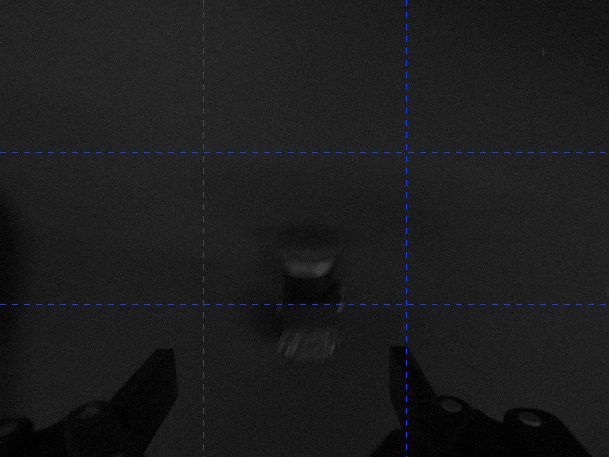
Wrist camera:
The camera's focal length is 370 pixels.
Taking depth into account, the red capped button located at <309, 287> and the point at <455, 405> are 11 centimeters apart.
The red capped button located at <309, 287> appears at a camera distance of 21 centimeters.
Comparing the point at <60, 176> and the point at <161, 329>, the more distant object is the point at <161, 329>.
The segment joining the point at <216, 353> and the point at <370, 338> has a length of 10 centimeters.
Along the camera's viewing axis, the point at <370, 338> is 25 centimeters out.
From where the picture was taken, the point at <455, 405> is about 10 centimeters away.
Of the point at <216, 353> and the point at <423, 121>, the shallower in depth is the point at <423, 121>.
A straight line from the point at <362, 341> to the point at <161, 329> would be 13 centimeters long.
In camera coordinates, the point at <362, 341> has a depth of 25 centimeters.
